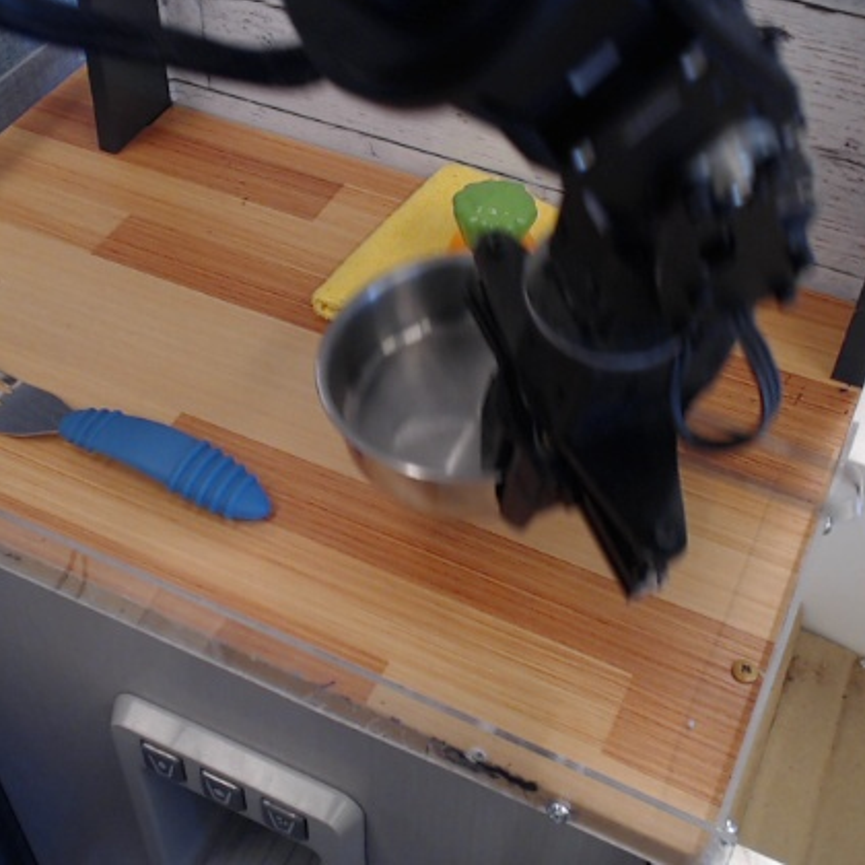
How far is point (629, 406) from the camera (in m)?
0.31
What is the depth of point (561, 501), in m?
0.34
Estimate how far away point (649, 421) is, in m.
0.32
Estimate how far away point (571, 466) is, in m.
0.32
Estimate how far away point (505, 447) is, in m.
0.36
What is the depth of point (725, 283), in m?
0.25
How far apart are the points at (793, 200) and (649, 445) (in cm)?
8.2
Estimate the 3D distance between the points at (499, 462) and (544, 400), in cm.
5.4
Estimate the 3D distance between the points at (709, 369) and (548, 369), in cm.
4.2
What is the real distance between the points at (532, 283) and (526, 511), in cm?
9.0
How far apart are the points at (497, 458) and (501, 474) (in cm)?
1.5
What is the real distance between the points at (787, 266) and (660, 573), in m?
0.10
